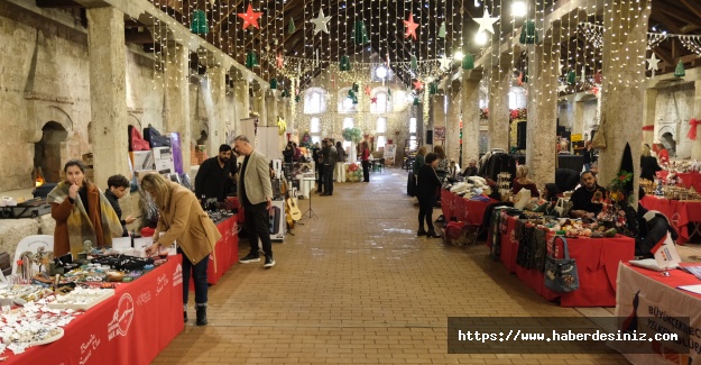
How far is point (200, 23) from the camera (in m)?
7.805
